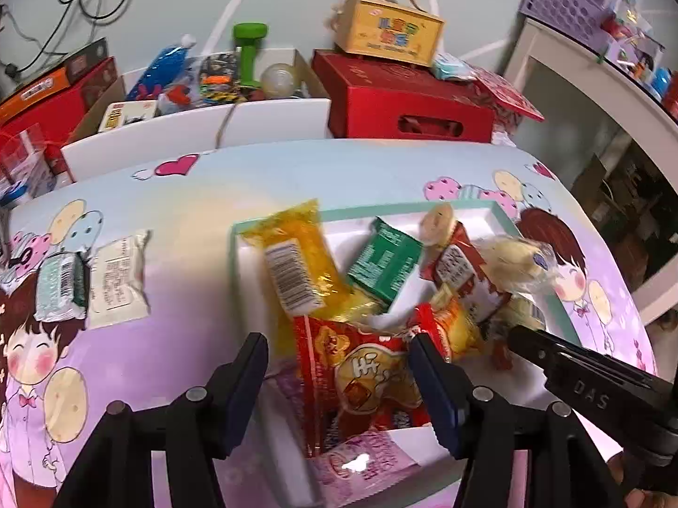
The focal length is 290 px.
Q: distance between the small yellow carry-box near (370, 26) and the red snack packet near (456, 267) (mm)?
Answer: about 516 millimetres
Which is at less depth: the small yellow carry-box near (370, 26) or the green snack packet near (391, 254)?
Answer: the green snack packet
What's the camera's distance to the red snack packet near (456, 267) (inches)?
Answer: about 8.9 inches
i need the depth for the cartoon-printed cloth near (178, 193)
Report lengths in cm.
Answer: about 27.0 centimetres
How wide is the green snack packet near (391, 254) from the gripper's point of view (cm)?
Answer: about 4.1 centimetres
